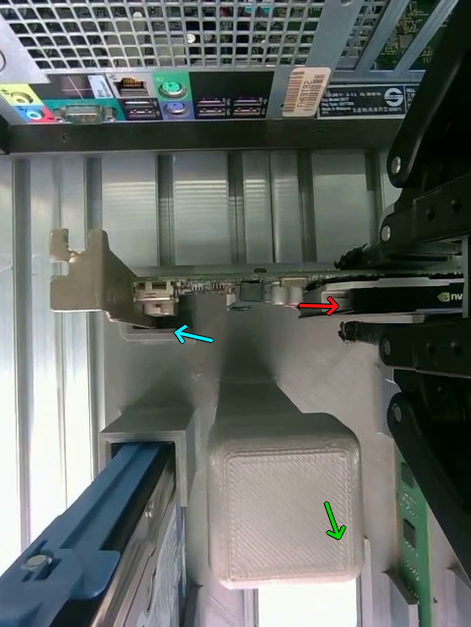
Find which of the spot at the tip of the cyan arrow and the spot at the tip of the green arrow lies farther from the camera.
When the spot at the tip of the cyan arrow and the spot at the tip of the green arrow are compared by camera distance, the farther is the spot at the tip of the cyan arrow.
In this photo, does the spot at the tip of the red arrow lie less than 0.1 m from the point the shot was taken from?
nope
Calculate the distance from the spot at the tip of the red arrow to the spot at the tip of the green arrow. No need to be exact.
Straight-line distance, the spot at the tip of the red arrow to the spot at the tip of the green arrow: 0.08 m.
